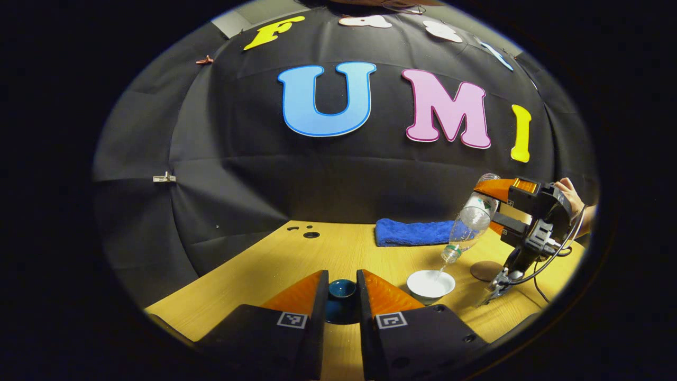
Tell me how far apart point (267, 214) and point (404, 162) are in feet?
1.92

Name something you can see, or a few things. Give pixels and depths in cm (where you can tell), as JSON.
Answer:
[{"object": "table", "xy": [264, 275], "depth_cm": 28.8}, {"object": "blue towel", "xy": [412, 233], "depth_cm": 50.1}, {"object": "round coaster", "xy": [485, 270]}, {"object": "dark lid", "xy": [311, 235], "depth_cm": 54.7}, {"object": "white cup", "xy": [430, 284]}]

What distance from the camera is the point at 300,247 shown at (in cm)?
44.5

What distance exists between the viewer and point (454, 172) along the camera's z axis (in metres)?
0.50

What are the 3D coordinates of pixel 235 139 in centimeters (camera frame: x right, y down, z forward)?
(-40.9, -23.4, 53.0)

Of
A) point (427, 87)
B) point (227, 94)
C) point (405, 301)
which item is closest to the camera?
point (405, 301)

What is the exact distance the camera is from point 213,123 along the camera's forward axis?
489mm

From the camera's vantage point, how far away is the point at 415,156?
50.3cm

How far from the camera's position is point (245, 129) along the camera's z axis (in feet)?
1.69

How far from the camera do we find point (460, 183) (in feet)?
1.67

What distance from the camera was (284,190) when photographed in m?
0.62

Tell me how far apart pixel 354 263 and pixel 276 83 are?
26.28 inches

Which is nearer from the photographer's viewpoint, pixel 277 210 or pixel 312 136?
pixel 312 136

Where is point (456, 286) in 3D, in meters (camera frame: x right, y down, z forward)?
(0.214, 0.196, 0.218)

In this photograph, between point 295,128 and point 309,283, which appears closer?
point 309,283

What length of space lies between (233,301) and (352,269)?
25.8cm

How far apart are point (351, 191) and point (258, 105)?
489mm

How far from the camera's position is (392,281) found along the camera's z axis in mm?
283
